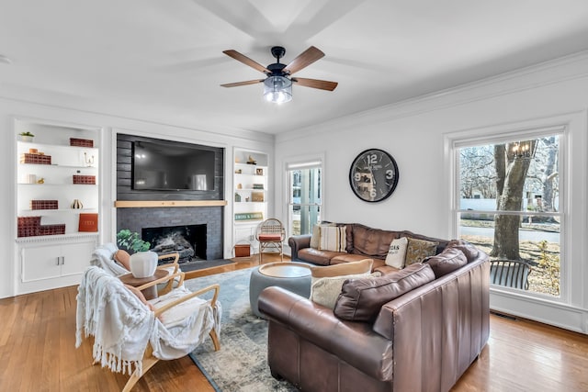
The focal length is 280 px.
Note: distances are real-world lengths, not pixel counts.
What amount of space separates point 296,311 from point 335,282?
0.31 meters

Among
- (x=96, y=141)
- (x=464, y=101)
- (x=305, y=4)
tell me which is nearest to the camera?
(x=305, y=4)

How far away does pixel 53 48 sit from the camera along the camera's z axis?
2670mm

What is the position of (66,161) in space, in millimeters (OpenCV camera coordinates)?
(-3509, -539, 4391)

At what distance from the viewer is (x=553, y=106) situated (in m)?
2.95

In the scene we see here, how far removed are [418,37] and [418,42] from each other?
100 millimetres

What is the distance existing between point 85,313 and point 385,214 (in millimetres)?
3825

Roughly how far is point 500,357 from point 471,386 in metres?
0.59

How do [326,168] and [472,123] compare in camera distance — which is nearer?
[472,123]

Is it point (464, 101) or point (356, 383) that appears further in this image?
point (464, 101)

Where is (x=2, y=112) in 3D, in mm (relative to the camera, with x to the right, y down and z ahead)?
(-3789, -1086, 3695)

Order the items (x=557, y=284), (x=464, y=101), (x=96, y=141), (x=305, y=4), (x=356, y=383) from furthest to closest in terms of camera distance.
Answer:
(x=96, y=141) > (x=464, y=101) > (x=557, y=284) > (x=305, y=4) > (x=356, y=383)

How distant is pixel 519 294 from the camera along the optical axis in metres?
3.19

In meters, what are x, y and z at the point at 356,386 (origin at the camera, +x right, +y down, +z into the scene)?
(0.34, 1.03, 1.54)

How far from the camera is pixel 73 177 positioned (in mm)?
4324

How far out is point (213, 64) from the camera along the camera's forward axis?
2.99 m

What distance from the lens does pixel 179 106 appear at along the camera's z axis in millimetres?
4402

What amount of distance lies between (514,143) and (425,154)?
0.99m

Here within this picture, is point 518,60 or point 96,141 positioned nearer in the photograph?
point 518,60

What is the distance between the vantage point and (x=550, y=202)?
9.98 ft

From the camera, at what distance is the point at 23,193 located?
405 cm

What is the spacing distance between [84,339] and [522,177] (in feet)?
16.0

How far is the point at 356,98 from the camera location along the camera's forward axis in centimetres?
405
